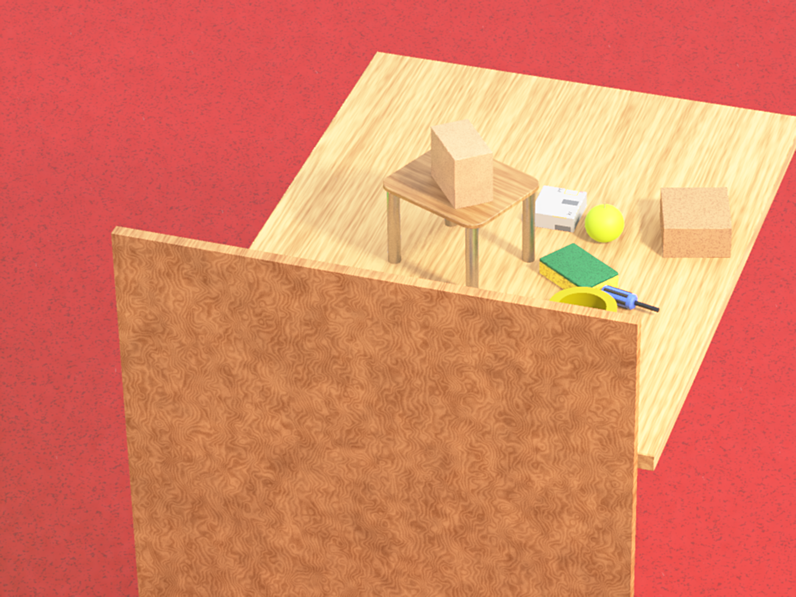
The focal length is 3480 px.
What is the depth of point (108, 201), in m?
7.363
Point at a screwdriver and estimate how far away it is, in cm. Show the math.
Position in the image: (627, 298)
Endpoints: (609, 294), (658, 310)
Size in the image = sqrt((658 - 609)**2 + (310 - 294)**2) = 52 px
Real size ~ 8.3 cm
Depth = focal length * real size / size in the image = 3480 * 8.3 / 52 = 555.5 cm
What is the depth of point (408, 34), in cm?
791.8
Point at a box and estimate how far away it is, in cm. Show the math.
Position in the image: (461, 163)
Endpoints: (460, 120), (462, 207)
Size in the image = sqrt((462 - 460)**2 + (207 - 120)**2) = 87 px
Real size ~ 14.1 cm
Depth = focal length * real size / size in the image = 3480 * 14.1 / 87 = 564.0 cm
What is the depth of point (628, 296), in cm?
546.0
